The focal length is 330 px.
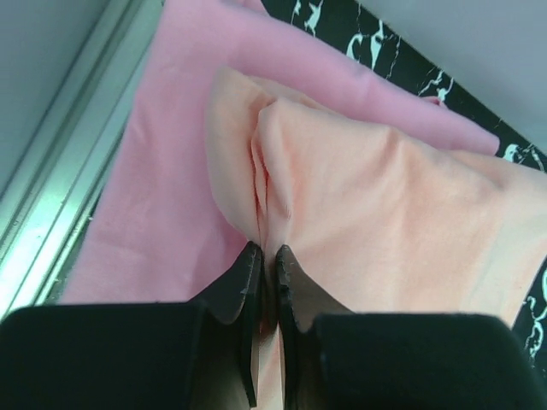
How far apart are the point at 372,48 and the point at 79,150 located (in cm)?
21.3

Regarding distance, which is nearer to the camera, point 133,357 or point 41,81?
point 133,357

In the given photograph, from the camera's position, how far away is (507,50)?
20.7 cm

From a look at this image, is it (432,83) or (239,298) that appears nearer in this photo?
(239,298)

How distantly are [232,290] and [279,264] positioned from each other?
2.8 cm

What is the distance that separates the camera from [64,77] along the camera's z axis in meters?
0.22

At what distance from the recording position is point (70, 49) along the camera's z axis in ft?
0.67

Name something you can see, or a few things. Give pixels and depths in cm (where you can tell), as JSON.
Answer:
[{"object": "salmon-orange shirt", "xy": [376, 188]}, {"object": "pink shirt", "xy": [162, 179]}, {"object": "metal rail", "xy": [51, 205], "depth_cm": 22.1}]

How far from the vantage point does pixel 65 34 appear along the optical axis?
19.1 cm

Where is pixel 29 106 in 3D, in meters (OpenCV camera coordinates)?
(-0.144, -0.060, 0.194)

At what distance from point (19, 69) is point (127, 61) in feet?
0.23

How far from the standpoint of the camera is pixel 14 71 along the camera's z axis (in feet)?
0.54

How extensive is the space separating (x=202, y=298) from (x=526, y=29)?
228mm

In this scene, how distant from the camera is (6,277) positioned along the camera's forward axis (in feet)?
0.70

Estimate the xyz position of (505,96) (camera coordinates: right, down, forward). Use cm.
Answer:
(17.2, -8.4, 24.6)

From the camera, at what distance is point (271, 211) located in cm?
12.7

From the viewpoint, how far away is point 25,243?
0.22 m

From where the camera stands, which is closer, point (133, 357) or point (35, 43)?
point (133, 357)
